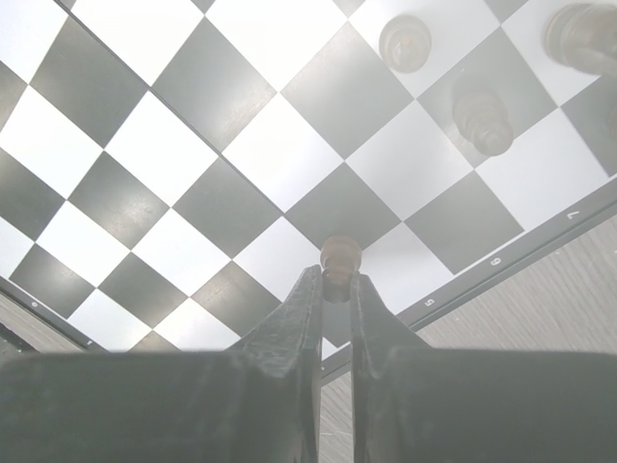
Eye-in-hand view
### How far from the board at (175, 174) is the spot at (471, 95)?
0.109m

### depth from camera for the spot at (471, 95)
0.126m

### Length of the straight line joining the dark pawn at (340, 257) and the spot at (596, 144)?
0.093m

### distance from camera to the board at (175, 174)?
0.162m

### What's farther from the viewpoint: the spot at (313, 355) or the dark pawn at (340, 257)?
the dark pawn at (340, 257)

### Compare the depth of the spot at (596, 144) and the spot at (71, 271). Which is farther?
the spot at (71, 271)

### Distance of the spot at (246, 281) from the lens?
0.181m

